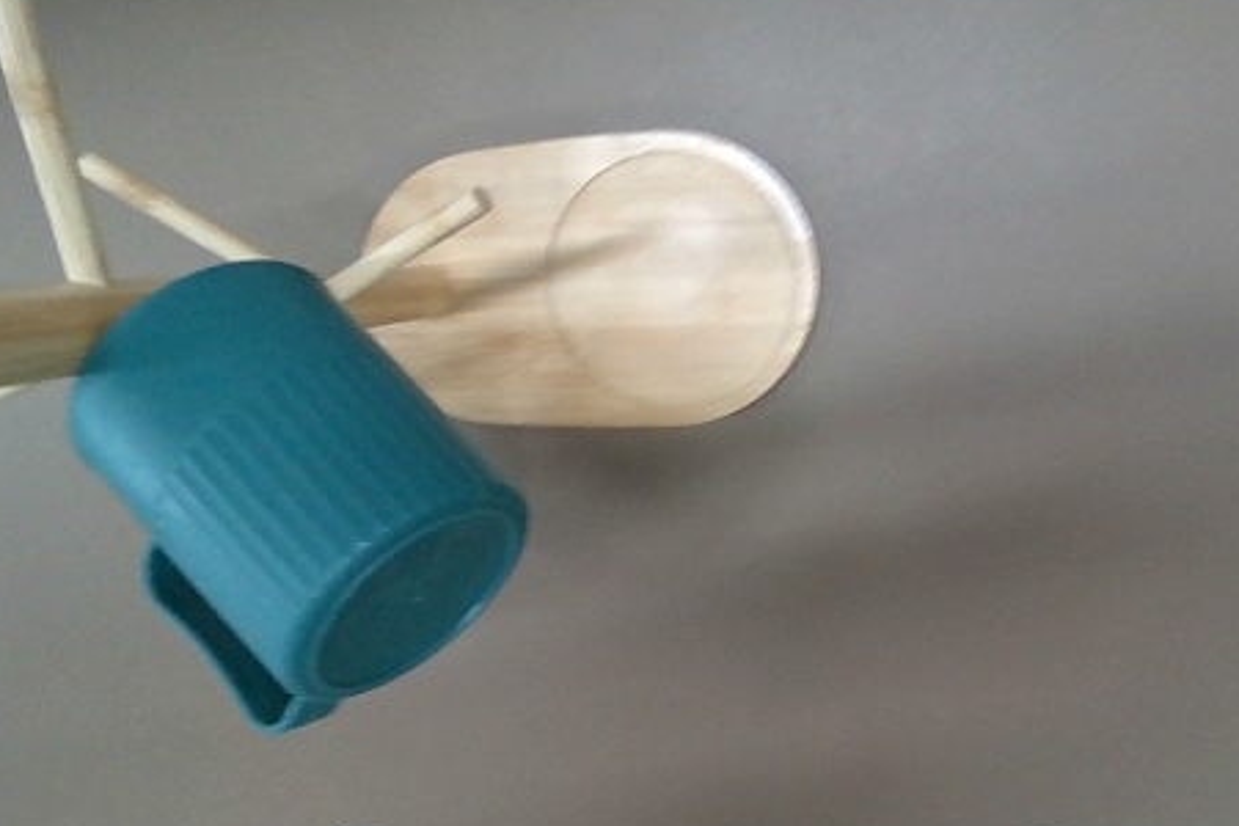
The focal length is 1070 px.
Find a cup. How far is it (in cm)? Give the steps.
Position in the image: (323, 519)
Opposite edges: (142, 304), (425, 658)
Apparent span = sqrt((425 - 142)^2 + (658 - 304)^2) = 453 px
Actual span ≈ 12.1 cm
Distance = focal length * actual span / apparent span = 1070 * 12.1 / 453 = 28.6 cm
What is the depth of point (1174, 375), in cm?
50.2
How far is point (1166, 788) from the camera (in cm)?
54.3
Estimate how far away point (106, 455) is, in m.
0.271
